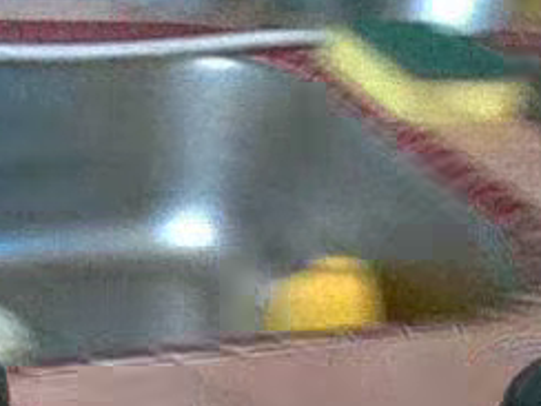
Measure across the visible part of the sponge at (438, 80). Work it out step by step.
Real size ≈ 11.0 cm
Edges: (328, 41), (520, 110)
Size in pixels = √((520 - 328)² + (110 - 41)²) = 204 px
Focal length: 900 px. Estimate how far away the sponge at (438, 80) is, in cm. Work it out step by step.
Depth = focal length · real size / size in pixels = 900 · 11.0 / 204 = 48.5 cm
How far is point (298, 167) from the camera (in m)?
0.52
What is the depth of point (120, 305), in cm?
55.5
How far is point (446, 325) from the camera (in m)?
0.29
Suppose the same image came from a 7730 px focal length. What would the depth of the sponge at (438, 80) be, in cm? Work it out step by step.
Depth = focal length · real size / size in pixels = 7730 · 11.0 / 204 = 416.8 cm
